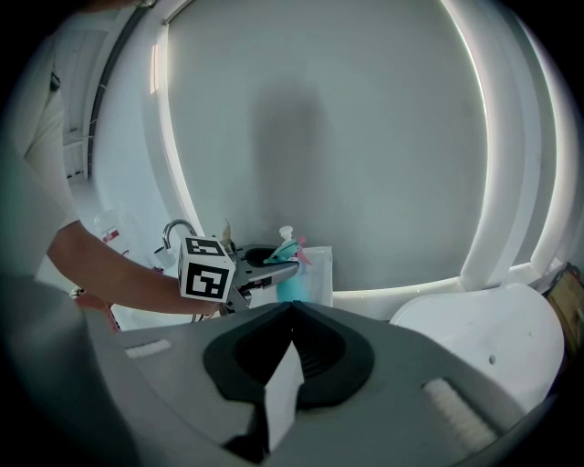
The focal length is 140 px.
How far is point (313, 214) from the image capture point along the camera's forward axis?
0.576m

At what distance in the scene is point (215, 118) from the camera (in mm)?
459

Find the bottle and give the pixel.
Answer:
(296, 279)

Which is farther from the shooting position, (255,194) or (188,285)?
(255,194)

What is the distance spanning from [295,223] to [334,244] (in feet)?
0.674

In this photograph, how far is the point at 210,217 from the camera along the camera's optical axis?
0.719m

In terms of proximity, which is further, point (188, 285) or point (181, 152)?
point (181, 152)

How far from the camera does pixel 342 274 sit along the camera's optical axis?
0.680 metres

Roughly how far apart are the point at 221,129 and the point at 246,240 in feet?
1.821

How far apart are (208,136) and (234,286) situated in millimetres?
687

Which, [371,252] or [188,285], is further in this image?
[371,252]

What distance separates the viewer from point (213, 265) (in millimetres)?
151

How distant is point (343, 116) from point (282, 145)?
245mm

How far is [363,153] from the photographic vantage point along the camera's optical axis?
1.382ft

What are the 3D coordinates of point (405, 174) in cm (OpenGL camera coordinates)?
(42.2, 21.7, -41.0)

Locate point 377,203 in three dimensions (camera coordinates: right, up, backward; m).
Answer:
(0.332, 0.112, -0.489)

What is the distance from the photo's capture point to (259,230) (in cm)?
67.8

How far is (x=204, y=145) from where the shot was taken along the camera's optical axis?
0.528m
